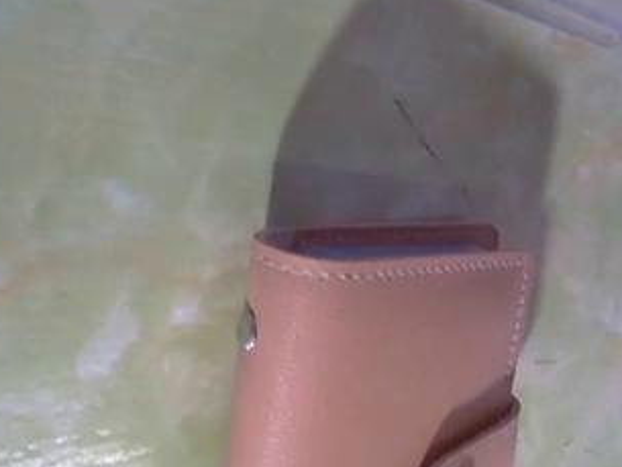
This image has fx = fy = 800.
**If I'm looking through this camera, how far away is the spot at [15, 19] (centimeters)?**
11.9 cm

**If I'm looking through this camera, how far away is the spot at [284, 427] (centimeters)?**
13.9 cm

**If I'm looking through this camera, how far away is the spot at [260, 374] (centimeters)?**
13.9 cm

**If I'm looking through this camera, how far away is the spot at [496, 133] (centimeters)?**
19.1 cm

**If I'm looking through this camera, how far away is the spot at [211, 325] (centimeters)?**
15.0 cm

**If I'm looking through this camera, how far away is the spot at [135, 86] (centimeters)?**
13.2 cm

